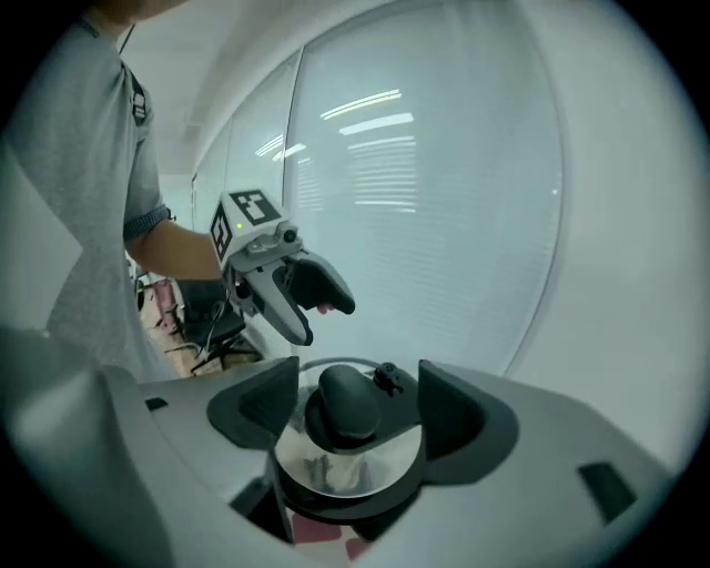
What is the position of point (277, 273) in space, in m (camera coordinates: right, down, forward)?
(-0.085, -0.009, 0.173)

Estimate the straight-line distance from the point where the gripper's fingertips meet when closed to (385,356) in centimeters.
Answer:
59.9

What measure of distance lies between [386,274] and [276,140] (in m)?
0.944

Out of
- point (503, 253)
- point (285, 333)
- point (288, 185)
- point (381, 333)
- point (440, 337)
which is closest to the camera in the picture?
point (285, 333)

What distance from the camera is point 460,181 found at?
369 mm

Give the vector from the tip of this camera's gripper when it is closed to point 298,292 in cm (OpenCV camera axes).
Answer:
(-7.4, -3.8, 12.5)

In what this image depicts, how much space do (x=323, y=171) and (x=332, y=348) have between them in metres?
0.812

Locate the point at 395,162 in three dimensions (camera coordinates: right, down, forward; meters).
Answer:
(0.122, -0.370, 0.451)

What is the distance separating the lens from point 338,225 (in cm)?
62.3

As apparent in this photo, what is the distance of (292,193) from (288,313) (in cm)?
78.2

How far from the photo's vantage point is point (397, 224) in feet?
1.639

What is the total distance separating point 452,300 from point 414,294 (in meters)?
0.117

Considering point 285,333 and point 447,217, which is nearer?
point 285,333

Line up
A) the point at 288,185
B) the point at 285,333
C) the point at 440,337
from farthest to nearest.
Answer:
the point at 288,185, the point at 440,337, the point at 285,333

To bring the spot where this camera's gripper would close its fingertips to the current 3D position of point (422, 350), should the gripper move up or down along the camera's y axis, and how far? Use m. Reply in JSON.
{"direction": "down", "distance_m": 0.188}

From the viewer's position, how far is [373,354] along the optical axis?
0.668 m

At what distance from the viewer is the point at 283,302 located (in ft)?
0.486

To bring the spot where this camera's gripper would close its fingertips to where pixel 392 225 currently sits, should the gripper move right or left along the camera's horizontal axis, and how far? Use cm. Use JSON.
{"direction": "right", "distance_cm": 12.1}

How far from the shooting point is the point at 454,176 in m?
0.375

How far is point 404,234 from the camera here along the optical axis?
1.625ft

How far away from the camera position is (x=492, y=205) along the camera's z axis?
34.2 centimetres

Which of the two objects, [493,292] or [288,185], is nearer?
[493,292]

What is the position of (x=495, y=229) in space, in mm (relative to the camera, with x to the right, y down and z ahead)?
(361, -136, 353)

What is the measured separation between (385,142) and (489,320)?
633 mm

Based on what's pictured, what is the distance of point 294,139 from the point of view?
65.1cm

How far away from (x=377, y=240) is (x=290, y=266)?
15.65 inches
